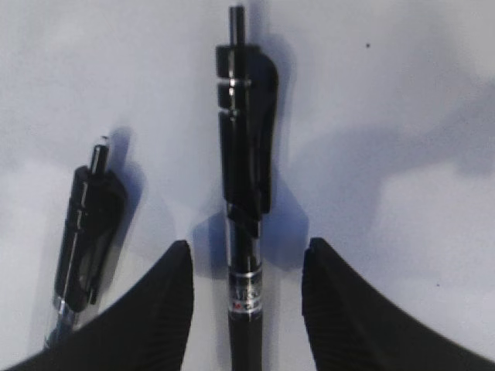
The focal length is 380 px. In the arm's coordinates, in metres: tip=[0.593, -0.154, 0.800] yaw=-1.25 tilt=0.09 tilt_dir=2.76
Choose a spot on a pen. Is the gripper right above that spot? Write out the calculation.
Pen: at (97, 202)
Spot straight below the gripper: (245, 250)
Error right in the picture ≈ -0.043 m
Error up in the picture ≈ 0.020 m
Picture right, in the arm's axes = (cos(yaw), sin(yaw)) = (cos(-1.25), sin(-1.25)) = (0.315, -0.949)
Picture up, in the arm's axes = (-sin(yaw), cos(yaw)) = (0.949, 0.315)
Move = error right · picture right + error up · picture up = -0.043 · (0.315, -0.949) + 0.020 · (0.949, 0.315) = (0.005, 0.047) m
Goal = tip + move = (0.593, -0.154) + (0.005, 0.047) = (0.598, -0.107) m
Distance to move = √(0.005² + 0.047²) = 0.047 m
Lined up (within 0.02 m)? 0.047 ≥ 0.02, so no
